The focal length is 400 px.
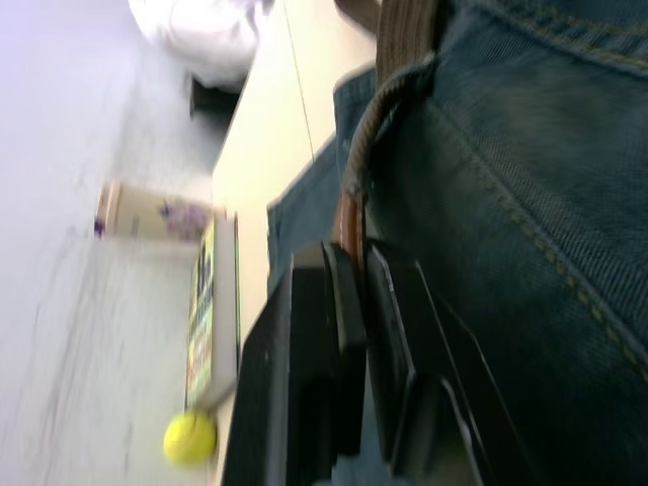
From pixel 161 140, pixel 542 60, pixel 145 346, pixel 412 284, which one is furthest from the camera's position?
pixel 161 140

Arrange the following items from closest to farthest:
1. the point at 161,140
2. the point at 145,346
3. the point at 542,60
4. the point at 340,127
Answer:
the point at 542,60, the point at 340,127, the point at 145,346, the point at 161,140

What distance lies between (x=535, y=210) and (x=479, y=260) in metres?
0.019

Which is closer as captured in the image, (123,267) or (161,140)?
(123,267)

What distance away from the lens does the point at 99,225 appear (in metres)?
0.575

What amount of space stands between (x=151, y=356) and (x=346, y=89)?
1.609ft

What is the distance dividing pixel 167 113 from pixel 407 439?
0.904 meters

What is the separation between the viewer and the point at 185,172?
78.3 centimetres

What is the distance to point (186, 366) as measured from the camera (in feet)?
1.900

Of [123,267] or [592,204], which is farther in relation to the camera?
[123,267]

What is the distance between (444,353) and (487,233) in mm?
56

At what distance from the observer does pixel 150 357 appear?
56.7 centimetres

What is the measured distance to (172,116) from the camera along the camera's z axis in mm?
845

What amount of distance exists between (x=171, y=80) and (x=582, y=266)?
98.9 centimetres

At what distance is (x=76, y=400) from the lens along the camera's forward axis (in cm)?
50.5

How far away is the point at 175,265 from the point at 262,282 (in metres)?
0.289

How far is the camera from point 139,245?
0.654 m

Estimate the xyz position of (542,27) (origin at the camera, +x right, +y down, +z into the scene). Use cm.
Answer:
(6.6, -6.5, 11.7)

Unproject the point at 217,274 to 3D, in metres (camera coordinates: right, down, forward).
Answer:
(-0.129, 0.038, 0.502)

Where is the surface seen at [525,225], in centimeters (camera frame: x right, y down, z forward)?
(5.1, -0.5, 9.8)

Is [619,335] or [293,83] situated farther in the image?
[293,83]

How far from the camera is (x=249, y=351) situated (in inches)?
2.59

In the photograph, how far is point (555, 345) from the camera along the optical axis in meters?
0.084
